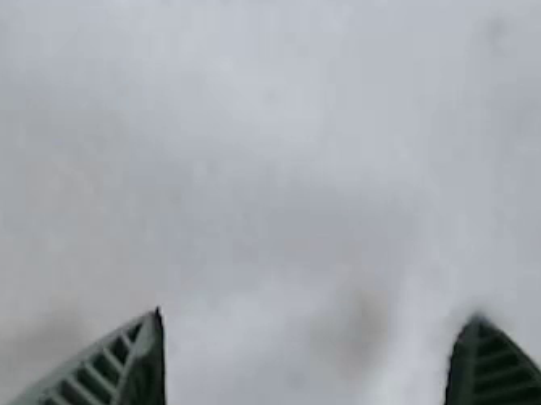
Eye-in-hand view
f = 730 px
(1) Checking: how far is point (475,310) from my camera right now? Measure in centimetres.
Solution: 14.7 cm
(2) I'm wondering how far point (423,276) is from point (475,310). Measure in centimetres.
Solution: 1.2 cm
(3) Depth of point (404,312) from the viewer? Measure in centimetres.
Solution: 14.5 cm
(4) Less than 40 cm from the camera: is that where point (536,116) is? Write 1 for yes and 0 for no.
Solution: 1
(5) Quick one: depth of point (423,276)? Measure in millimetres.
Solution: 146 mm
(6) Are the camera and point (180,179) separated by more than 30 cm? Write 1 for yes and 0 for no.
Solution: 0
